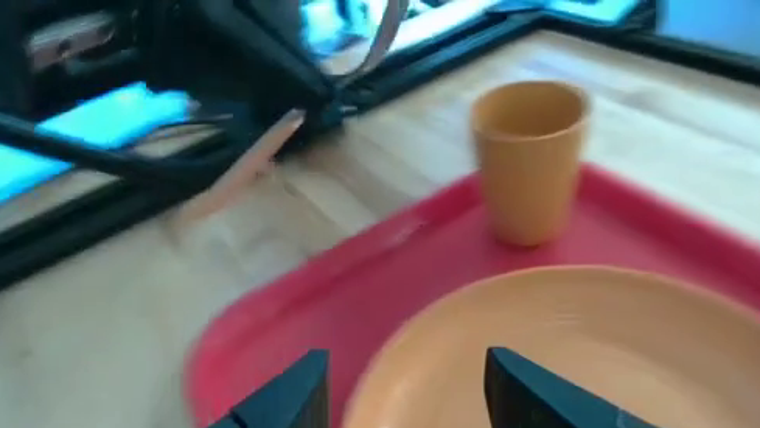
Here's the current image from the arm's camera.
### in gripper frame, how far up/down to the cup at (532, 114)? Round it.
Shift 4cm up.

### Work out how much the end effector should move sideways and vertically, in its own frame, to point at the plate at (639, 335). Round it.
Move 15cm right and 8cm down.

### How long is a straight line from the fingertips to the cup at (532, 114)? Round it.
Estimated at 31cm.

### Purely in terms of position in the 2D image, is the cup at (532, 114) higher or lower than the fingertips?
In the 2D image, the cup at (532, 114) appears higher than the fingertips.

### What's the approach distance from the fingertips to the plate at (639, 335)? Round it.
Approx. 17cm.

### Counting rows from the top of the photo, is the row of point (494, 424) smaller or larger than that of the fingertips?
The row number is larger for point (494, 424).

